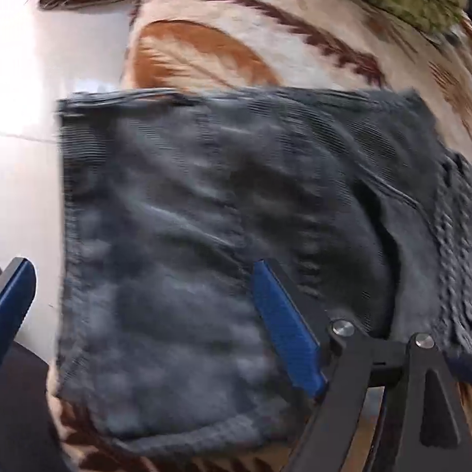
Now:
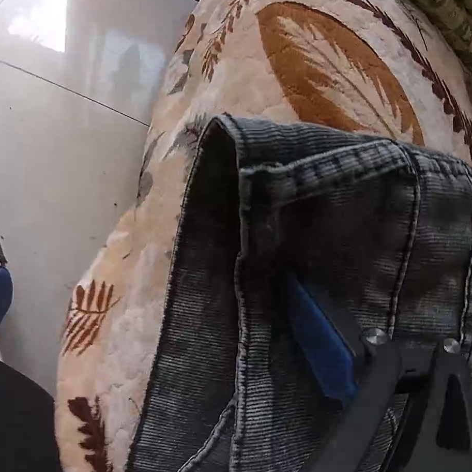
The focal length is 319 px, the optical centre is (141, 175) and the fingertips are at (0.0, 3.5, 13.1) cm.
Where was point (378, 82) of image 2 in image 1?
[226, 56]
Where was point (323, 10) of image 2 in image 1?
[177, 18]
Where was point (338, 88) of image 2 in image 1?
[183, 74]
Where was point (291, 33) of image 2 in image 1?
[148, 47]
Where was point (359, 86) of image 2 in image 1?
[203, 66]
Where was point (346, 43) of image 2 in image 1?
[197, 36]
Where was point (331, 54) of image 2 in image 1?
[179, 51]
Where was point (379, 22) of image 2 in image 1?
[239, 6]
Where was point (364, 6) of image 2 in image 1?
out of view
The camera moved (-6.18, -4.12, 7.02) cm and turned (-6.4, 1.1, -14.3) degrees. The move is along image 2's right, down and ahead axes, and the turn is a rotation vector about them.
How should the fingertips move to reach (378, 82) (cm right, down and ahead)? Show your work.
Same point in image 1: (226, 56)
Lens distortion: too large to triangulate
Depth ~ 15.0 cm
Right of the camera ~ 14.6 cm
Down from the camera ~ -5.7 cm
Offset = (right, down, depth) - fingertips = (14.6, -5.7, 15.0) - (0.0, 3.5, 13.1) = (14.6, -9.2, 1.9) cm
Between the fingers? no
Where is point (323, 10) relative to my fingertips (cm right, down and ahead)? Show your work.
Same point in image 1: (177, 18)
Lens distortion: too large to triangulate
Depth ~ 17.6 cm
Right of the camera ~ 12.8 cm
Down from the camera ~ -11.7 cm
Offset = (right, down, depth) - fingertips = (12.8, -11.7, 17.6) - (0.0, 3.5, 13.1) = (12.8, -15.2, 4.5) cm
Between the fingers? no
